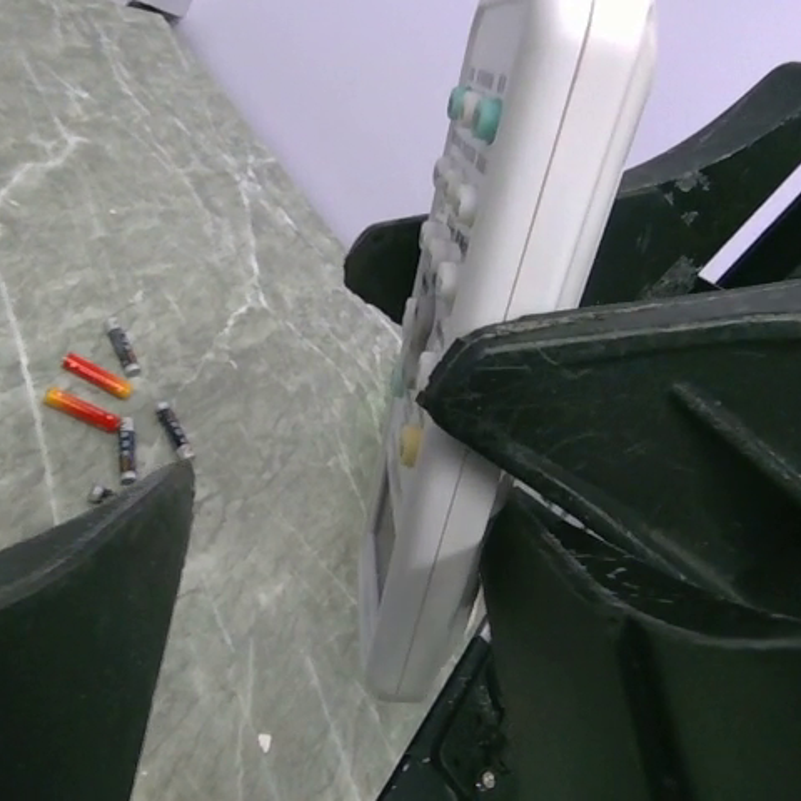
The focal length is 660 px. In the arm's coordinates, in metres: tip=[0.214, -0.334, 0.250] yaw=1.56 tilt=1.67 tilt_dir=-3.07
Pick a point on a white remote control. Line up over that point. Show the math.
White remote control: pixel (548, 99)
Going straight down, the gripper lands at: (1, 755)
Offset right in the image: about -0.033 m, after correcting for the viewing angle (in raw pixels, the point is right of the landing spot)
Offset up in the image: about -0.015 m, after correcting for the viewing angle (in raw pixels, the point is above the landing spot)
Image right, in the arm's axes = (cos(yaw), sin(yaw)) = (cos(1.56), sin(1.56)) = (0.011, 1.000)
Image up, in the arm's axes = (-sin(yaw), cos(yaw)) = (-1.000, 0.011)
Move = offset right * image right + offset up * image up = -0.033 * (0.011, 1.000) + (-0.015) * (-1.000, 0.011) = (0.015, -0.033) m
Goal = tip + move = (0.214, -0.334) + (0.015, -0.033) = (0.229, -0.367) m
Length of the move = sqrt(0.015^2 + (-0.033)^2) = 0.036 m
Already lined up (within 0.02 m)? 0.036 >= 0.02, so no
